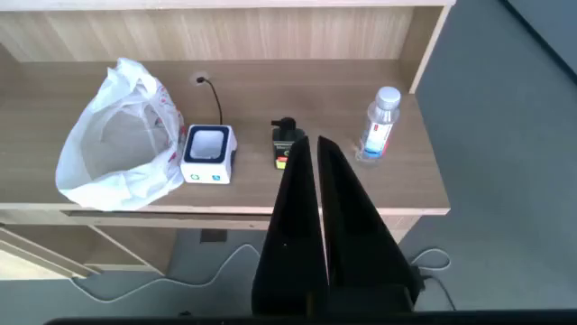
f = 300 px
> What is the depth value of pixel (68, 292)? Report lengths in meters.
1.05 m
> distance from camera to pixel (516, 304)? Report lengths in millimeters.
1131 mm
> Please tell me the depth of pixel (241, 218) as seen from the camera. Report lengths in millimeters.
644 mm
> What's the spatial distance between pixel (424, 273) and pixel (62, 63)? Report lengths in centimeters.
145 cm
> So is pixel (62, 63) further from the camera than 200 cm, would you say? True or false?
false
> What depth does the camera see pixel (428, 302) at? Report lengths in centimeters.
115 cm
